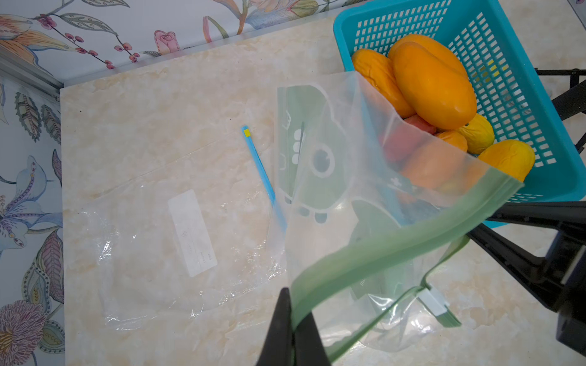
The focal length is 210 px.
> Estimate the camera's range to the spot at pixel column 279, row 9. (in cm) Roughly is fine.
Around 44 cm
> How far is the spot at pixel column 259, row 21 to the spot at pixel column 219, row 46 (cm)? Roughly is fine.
Around 10 cm
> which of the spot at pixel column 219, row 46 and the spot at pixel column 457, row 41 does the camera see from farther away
The spot at pixel column 219, row 46
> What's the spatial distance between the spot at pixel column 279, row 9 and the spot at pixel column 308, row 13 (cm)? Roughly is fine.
Around 7 cm
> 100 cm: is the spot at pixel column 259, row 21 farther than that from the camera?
No
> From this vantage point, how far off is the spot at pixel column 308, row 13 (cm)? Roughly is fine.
Around 47 cm
